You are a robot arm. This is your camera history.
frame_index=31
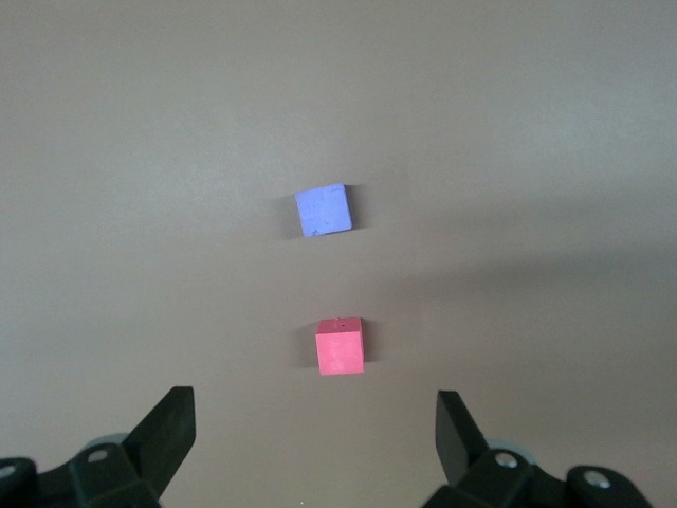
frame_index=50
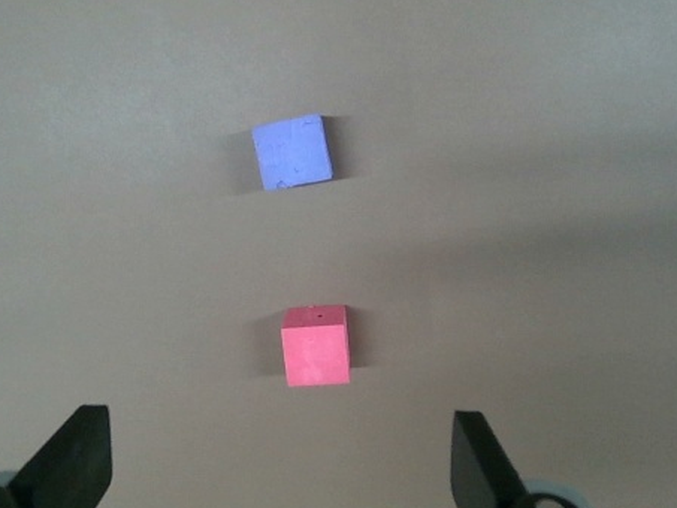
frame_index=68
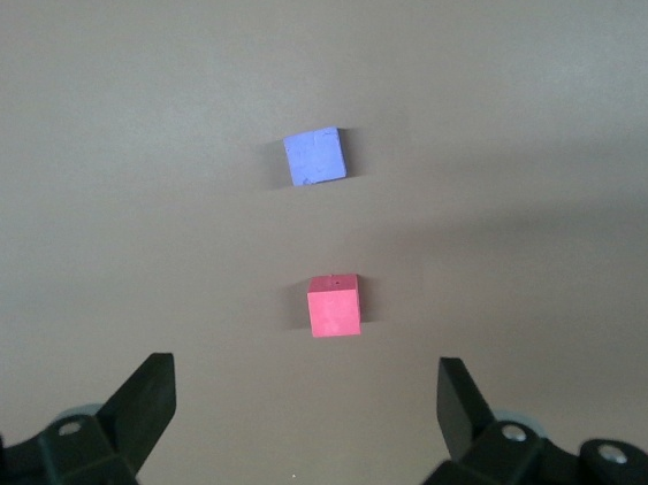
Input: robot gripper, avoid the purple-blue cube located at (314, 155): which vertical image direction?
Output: down
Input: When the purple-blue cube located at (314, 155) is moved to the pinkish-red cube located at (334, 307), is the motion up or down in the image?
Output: down
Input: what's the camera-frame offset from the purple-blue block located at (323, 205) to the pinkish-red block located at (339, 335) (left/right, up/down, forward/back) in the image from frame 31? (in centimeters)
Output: right: 2.1 cm, down: 17.1 cm, forward: 3.0 cm
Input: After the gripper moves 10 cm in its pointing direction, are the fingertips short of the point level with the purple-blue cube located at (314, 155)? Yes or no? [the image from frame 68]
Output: yes
